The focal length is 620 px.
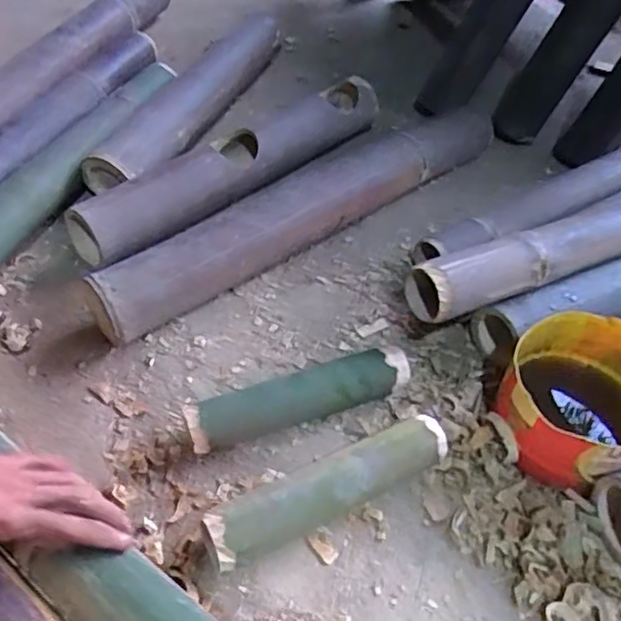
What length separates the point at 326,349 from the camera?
680 mm

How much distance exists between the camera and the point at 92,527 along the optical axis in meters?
0.427

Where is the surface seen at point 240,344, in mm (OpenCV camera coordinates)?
(-77, 38, 681)

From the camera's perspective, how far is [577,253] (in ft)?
2.154

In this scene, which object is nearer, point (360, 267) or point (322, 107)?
point (360, 267)

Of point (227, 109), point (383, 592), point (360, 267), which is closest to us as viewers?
point (383, 592)

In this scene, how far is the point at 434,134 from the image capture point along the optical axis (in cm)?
83.0

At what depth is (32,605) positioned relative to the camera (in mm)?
410

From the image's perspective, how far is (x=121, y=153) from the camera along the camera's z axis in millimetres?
793

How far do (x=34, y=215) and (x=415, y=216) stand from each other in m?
0.480

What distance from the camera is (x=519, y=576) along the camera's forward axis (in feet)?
1.719

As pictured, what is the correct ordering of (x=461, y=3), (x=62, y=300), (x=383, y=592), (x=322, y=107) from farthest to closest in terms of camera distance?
(x=461, y=3), (x=322, y=107), (x=62, y=300), (x=383, y=592)

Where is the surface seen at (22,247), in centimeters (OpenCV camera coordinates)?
(-34.5, -7.5, 74.0)

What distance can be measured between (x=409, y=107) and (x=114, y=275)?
1.842 feet

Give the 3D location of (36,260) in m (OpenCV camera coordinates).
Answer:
(-0.326, -0.059, 0.733)

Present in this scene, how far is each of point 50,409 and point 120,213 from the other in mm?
234

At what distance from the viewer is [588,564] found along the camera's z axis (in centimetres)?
52.3

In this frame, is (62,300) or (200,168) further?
(200,168)

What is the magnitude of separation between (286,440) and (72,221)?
363 millimetres

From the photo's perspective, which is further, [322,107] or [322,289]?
[322,107]

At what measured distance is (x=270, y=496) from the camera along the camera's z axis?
0.509 m

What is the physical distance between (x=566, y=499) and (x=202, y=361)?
380mm

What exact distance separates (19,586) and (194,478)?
178 mm
